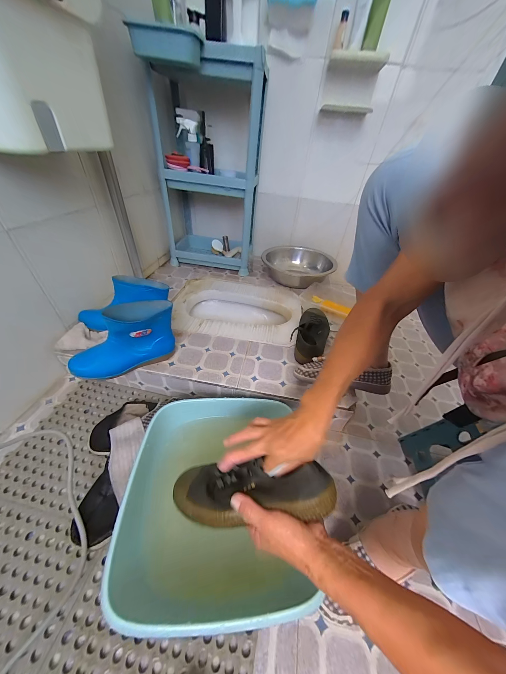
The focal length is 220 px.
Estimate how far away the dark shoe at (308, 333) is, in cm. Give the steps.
Edge pixels: (318, 308), (301, 364)
Physical size across the view ~ 18.2 cm
Apparent size = sqrt((318 - 301)**2 + (364 - 308)**2) = 59 px
Depth = focal length * physical size / apparent size = 220 * 18.2 / 59 = 67.9 cm
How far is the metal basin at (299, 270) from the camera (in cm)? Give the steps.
Edge pixels: (261, 259), (337, 267)
Physical size across the view ~ 35.0 cm
Apparent size = sqrt((337 - 261)**2 + (267 - 259)**2) = 76 px
Depth = focal length * physical size / apparent size = 220 * 35.0 / 76 = 101.3 cm
